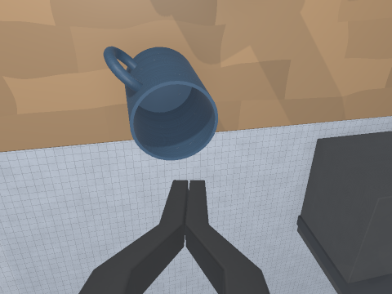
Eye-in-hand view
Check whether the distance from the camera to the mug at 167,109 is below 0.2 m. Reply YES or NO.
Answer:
NO
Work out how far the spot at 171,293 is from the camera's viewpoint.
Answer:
Its depth is about 189.1 cm.
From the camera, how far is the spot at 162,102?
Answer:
Estimated at 41.5 cm.
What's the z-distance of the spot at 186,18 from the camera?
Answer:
I'd estimate 37.5 cm.
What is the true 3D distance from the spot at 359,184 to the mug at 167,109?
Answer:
I get 110.7 cm.
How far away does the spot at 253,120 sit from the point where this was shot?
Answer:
Around 46.0 cm.
